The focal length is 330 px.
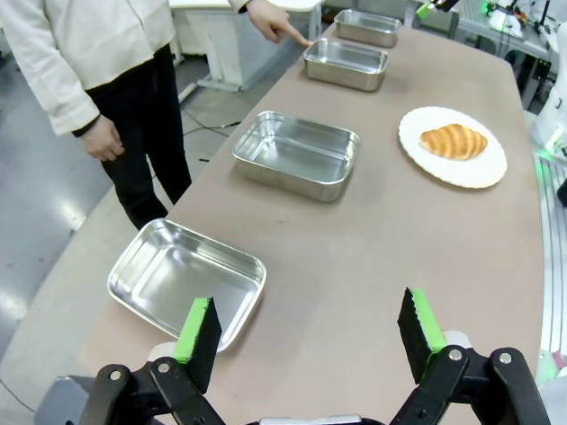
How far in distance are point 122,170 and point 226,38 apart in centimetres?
150.7

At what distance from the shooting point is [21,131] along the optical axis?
2215 mm

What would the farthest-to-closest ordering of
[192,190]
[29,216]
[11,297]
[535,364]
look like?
[29,216] > [11,297] > [192,190] > [535,364]

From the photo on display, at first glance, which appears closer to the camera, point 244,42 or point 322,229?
point 322,229

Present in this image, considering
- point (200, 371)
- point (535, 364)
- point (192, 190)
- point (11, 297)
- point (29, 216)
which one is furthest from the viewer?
point (29, 216)

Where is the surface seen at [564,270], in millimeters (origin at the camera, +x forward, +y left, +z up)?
(539, -644, -132)

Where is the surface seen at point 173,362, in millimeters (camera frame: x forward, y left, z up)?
(94, 36, -49)

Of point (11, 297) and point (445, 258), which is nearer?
point (445, 258)

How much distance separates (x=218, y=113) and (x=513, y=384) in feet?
7.351

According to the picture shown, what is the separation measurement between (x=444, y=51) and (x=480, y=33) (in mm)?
771

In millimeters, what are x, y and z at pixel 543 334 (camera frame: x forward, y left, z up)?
(464, -512, -240)

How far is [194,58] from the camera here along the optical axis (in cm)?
263.5

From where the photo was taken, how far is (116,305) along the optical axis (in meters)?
0.407

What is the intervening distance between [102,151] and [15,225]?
5.493 feet

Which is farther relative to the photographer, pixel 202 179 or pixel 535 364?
pixel 202 179

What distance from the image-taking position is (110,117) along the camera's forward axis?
76.7cm

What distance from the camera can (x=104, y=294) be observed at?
1.363m

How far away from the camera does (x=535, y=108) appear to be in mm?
1779

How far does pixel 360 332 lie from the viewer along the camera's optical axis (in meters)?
0.377

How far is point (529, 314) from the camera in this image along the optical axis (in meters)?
0.366

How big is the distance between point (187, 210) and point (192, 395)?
1.435ft

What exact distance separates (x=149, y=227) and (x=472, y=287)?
45.6 centimetres

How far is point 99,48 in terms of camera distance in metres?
0.579
